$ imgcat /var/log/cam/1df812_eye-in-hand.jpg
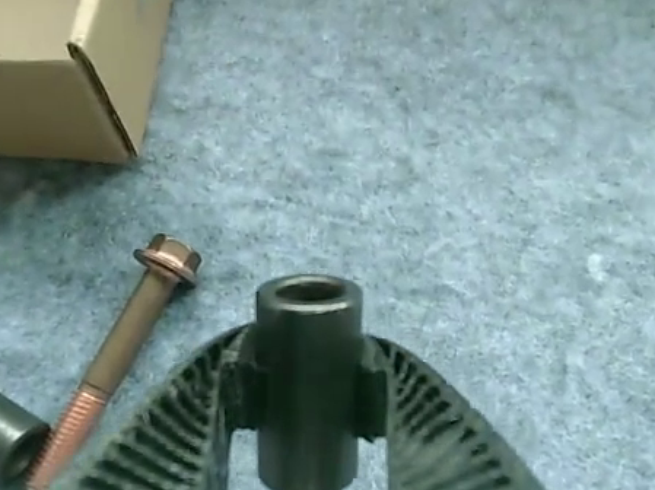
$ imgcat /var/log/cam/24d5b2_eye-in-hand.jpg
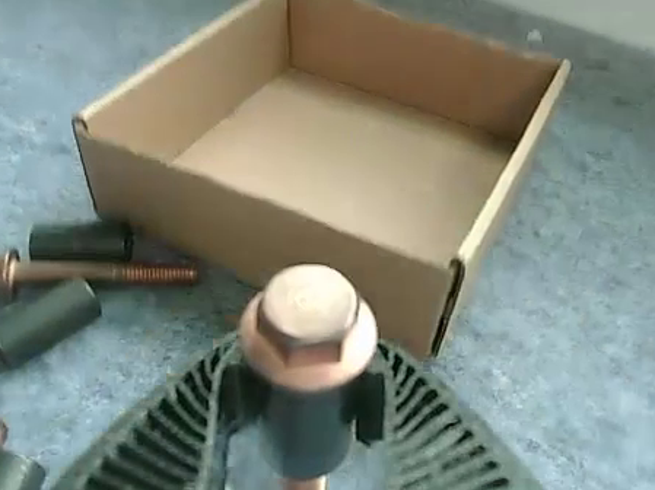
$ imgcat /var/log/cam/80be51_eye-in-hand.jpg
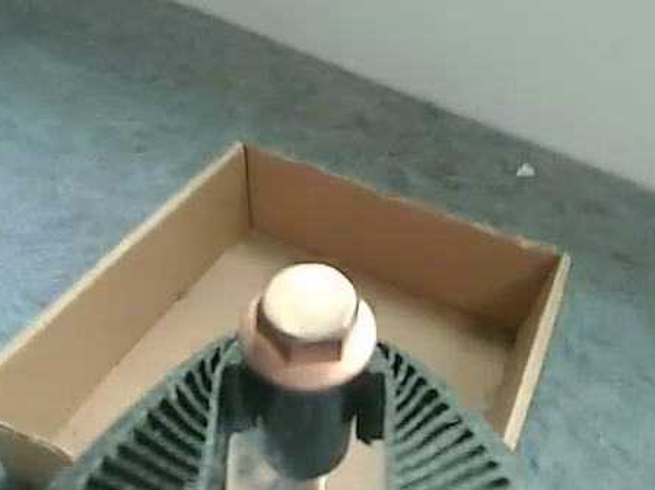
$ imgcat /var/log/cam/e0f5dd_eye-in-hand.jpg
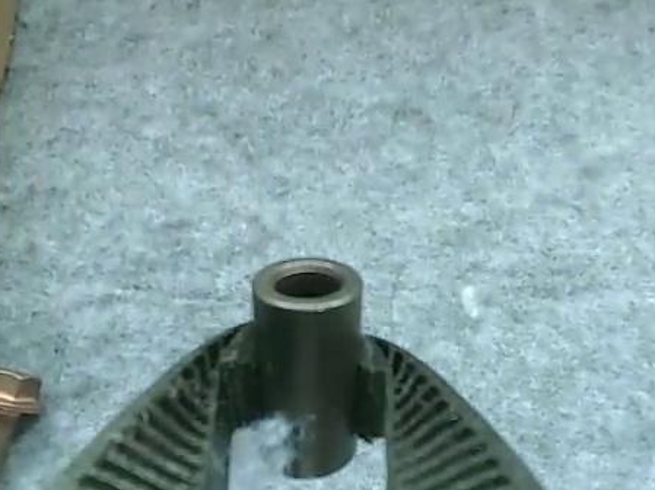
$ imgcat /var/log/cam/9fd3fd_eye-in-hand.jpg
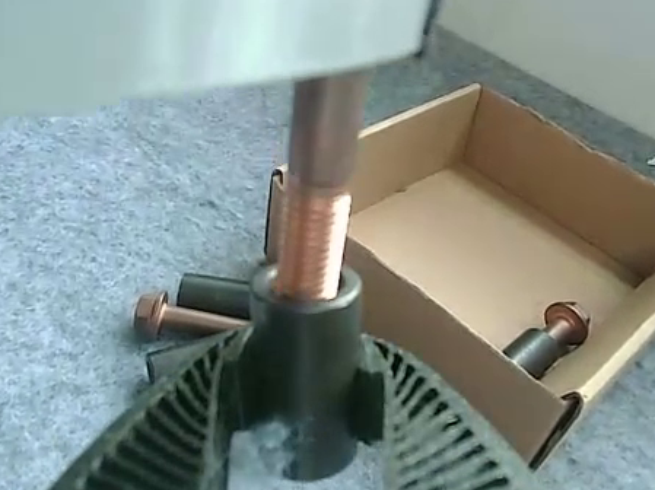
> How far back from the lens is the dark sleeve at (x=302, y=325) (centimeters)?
10.4
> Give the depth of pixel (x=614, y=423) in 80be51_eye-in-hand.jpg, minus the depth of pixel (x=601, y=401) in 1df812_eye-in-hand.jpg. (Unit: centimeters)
7.7
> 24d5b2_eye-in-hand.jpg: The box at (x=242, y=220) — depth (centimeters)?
23.5
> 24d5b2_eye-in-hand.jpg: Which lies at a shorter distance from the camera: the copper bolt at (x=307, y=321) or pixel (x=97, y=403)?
copper bolt at (x=307, y=321)
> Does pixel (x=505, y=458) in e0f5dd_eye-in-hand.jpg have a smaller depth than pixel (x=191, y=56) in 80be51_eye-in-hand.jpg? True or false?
true
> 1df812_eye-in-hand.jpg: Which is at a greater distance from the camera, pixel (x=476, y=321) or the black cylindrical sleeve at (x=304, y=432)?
pixel (x=476, y=321)
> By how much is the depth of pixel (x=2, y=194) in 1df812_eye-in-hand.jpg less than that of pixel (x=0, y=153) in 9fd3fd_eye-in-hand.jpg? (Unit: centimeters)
13.2
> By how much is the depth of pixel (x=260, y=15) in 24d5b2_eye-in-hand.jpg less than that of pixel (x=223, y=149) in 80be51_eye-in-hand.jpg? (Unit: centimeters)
5.8
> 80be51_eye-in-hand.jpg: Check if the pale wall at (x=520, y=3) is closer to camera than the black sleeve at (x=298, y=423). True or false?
false
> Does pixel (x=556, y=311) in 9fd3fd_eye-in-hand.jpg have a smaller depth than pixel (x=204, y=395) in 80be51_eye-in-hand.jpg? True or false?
false
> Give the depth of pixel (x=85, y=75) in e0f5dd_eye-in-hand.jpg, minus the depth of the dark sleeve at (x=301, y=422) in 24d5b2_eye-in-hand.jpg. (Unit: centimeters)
10.8
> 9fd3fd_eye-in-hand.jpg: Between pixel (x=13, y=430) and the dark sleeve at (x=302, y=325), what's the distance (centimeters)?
17.4
